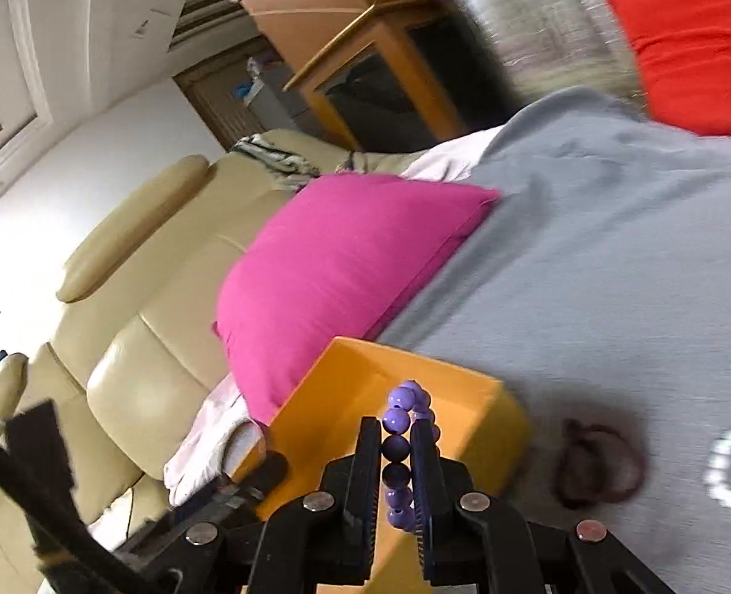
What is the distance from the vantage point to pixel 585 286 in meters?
0.304

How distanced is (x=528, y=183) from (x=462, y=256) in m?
0.151

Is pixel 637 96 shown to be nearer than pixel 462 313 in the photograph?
No

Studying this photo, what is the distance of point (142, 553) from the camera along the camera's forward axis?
5.00 inches

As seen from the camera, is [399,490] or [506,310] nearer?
[399,490]

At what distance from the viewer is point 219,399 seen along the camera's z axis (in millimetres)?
609

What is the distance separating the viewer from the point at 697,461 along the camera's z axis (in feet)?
0.442

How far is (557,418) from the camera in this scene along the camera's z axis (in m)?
0.227

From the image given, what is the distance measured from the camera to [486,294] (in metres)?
0.390

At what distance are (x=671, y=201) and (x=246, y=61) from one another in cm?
506.6

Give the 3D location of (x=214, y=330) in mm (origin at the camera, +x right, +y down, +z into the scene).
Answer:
(-283, 58, 666)

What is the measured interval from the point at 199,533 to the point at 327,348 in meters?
0.293

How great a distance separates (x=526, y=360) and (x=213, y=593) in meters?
0.287

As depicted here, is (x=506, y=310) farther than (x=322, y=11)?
No

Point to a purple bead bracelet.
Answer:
(402, 448)

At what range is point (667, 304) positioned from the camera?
226 mm

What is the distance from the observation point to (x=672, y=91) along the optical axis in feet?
1.407

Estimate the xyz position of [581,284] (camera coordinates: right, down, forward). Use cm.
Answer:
(19.8, -1.4, 31.0)

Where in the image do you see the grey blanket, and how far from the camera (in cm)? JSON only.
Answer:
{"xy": [629, 275], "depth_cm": 27.6}

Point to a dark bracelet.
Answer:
(599,469)
